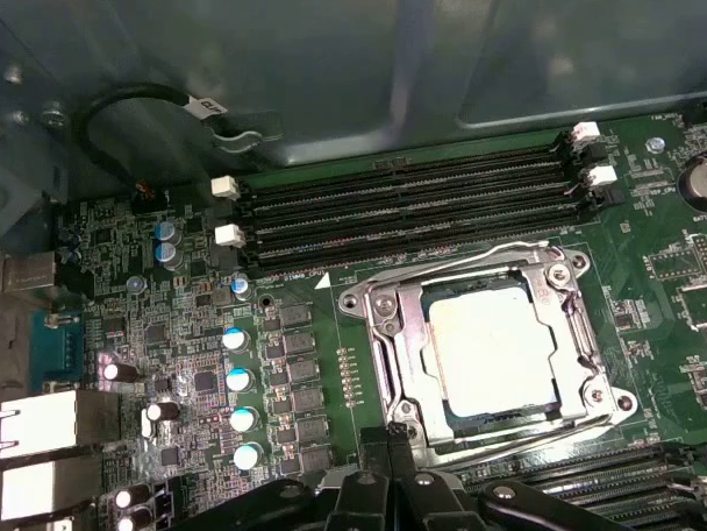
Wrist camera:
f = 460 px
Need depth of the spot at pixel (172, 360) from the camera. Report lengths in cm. 17.4 cm
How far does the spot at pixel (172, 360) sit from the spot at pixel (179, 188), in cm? 7.2 cm
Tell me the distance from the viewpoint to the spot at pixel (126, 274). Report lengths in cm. 18.4 cm
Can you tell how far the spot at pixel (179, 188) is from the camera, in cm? 19.5 cm
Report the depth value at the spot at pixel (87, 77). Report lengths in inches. 5.3 in
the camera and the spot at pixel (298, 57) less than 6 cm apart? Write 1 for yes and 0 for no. 0
